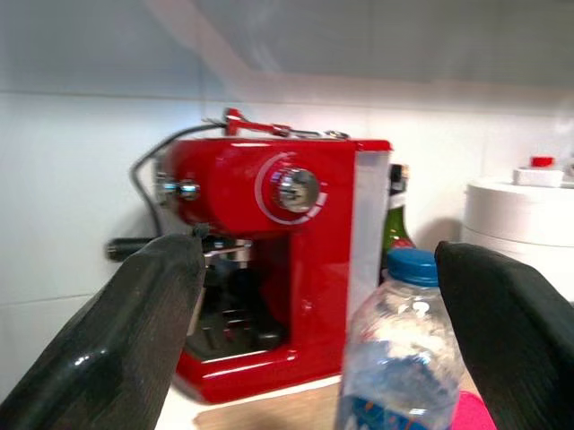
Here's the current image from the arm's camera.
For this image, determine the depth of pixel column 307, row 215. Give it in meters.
~0.374m.
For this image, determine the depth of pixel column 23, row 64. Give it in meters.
~0.443m.
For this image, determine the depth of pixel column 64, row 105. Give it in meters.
~0.465m.
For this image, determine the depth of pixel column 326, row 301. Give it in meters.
~0.406m.
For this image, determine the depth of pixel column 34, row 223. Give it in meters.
~0.476m.
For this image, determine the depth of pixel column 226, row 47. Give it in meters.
~0.521m.
